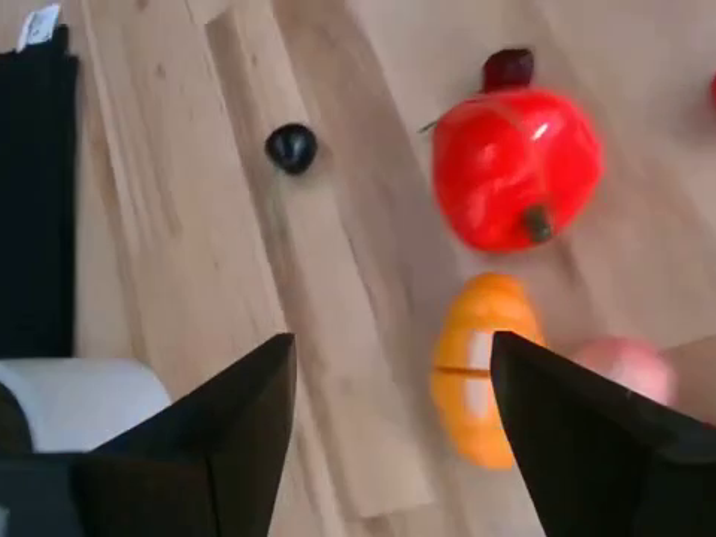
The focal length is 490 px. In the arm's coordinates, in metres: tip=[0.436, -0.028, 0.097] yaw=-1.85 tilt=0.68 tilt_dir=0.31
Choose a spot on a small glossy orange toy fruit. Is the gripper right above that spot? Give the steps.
Small glossy orange toy fruit: pixel (491, 308)
Where the gripper would land: (465, 354)
Error right in the picture ≈ 0.009 m
Error up in the picture ≈ 0.017 m
Picture right, in the arm's axes = (cos(yaw), sin(yaw)) = (cos(-1.85), sin(-1.85)) = (-0.276, -0.961)
Picture up, in the arm's axes = (-sin(yaw), cos(yaw)) = (0.961, -0.276)
Move = error right × picture right + error up × picture up = 0.009 × (-0.276, -0.961) + 0.017 × (0.961, -0.276) = (0.014, -0.013) m
New position = tip + move = (0.436, -0.028) + (0.014, -0.013) = (0.450, -0.041) m
Length of the move = √(0.014² + (-0.013)²) = 0.019 m
Lined up (within 0.02 m)? 0.019 < 0.02, so yes
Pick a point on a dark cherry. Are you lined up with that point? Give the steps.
Dark cherry: pixel (293, 142)
Where the gripper would land: (465, 354)
Error right in the picture ≈ -0.078 m
Error up in the picture ≈ 0.099 m
Picture right, in the arm's axes = (cos(yaw), sin(yaw)) = (cos(-1.85), sin(-1.85)) = (-0.276, -0.961)
Picture up, in the arm's axes = (-sin(yaw), cos(yaw)) = (0.961, -0.276)
Move = error right × picture right + error up × picture up = -0.078 × (-0.276, -0.961) + 0.099 × (0.961, -0.276) = (0.117, 0.048) m
New position = tip + move = (0.436, -0.028) + (0.117, 0.048) = (0.553, 0.020) m
Length of the move = √(0.117² + 0.048²) = 0.126 m
Lined up (within 0.02 m)? 0.126 ≥ 0.02, so no
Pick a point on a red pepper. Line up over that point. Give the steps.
Red pepper: pixel (518, 161)
Where the gripper would land: (465, 354)
Error right in the picture ≈ 0.023 m
Error up in the picture ≈ 0.061 m
Picture right, in the arm's axes = (cos(yaw), sin(yaw)) = (cos(-1.85), sin(-1.85)) = (-0.276, -0.961)
Picture up, in the arm's axes = (-sin(yaw), cos(yaw)) = (0.961, -0.276)
Move = error right × picture right + error up × picture up = 0.023 × (-0.276, -0.961) + 0.061 × (0.961, -0.276) = (0.052, -0.039) m
New position = tip + move = (0.436, -0.028) + (0.052, -0.039) = (0.488, -0.067) m
Length of the move = √(0.052² + (-0.039)²) = 0.065 m
Lined up before the move (within 0.02 m)? 0.065 ≥ 0.02, so no
